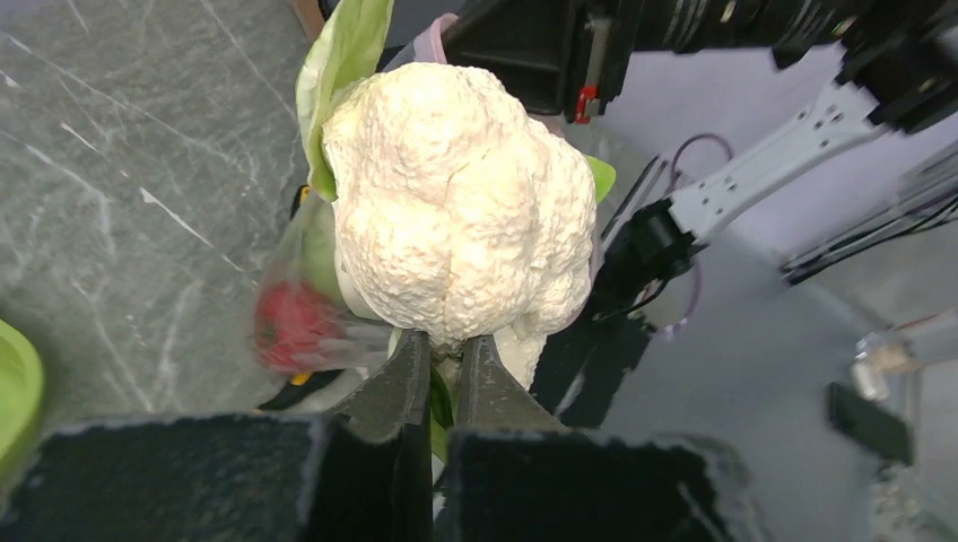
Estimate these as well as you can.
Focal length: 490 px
the white cauliflower how wide
(in millimetres) Just the number.
89

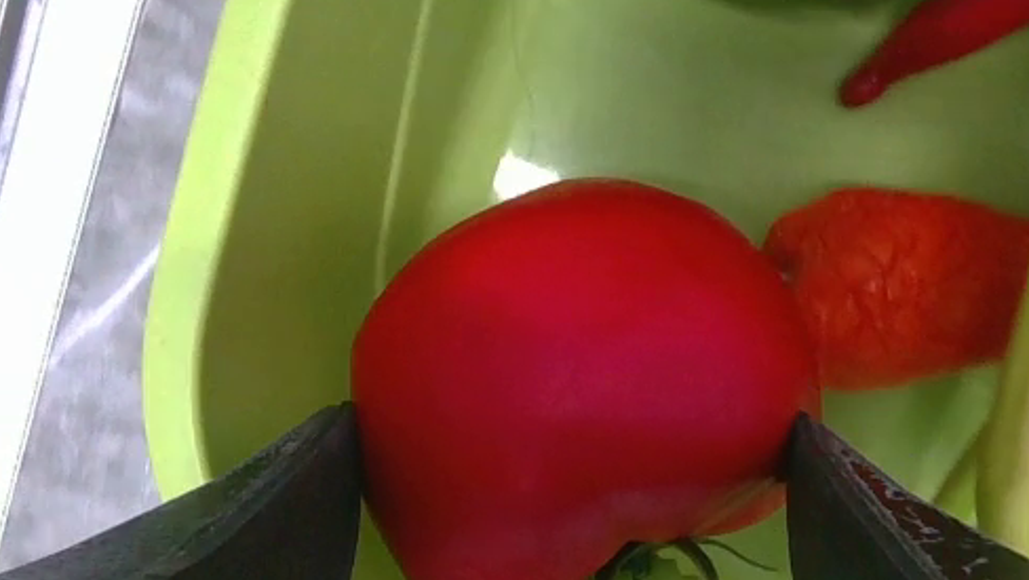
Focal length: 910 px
the bright red toy tomato how wide
(in millimetres) Just the number.
70

